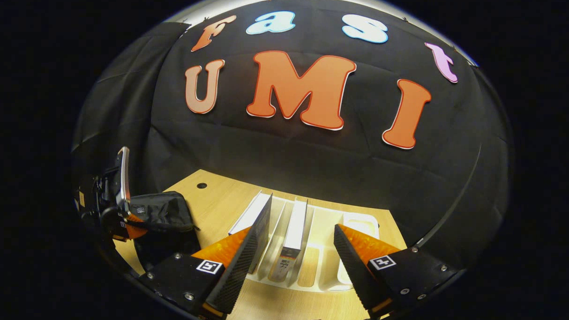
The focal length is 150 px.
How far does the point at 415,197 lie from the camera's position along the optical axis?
1.671 ft

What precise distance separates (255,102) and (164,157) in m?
0.87

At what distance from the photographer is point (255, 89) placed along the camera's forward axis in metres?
0.54

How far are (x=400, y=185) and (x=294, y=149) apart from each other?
0.52 metres

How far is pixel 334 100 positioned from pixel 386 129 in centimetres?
22.7

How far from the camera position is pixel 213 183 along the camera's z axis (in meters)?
0.74

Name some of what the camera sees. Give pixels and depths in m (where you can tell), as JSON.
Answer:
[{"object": "bookshelf", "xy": [360, 221], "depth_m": 0.330}, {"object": "schoolbag", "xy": [164, 212]}]

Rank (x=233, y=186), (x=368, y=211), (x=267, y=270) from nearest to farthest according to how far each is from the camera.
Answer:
1. (x=267, y=270)
2. (x=368, y=211)
3. (x=233, y=186)

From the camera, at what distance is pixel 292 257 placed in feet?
0.66

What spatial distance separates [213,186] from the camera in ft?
2.35

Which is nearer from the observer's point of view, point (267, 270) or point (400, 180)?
point (267, 270)

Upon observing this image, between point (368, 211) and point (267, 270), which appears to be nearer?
point (267, 270)

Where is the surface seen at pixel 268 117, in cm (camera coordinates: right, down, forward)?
(-6.5, -19.1, 57.8)

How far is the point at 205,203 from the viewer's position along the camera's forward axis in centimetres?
57.4

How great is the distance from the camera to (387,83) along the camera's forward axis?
0.38 m

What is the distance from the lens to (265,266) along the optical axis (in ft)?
1.03

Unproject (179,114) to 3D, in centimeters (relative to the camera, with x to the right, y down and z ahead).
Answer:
(-63.7, -32.1, 71.5)

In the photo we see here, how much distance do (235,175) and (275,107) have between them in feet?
1.49
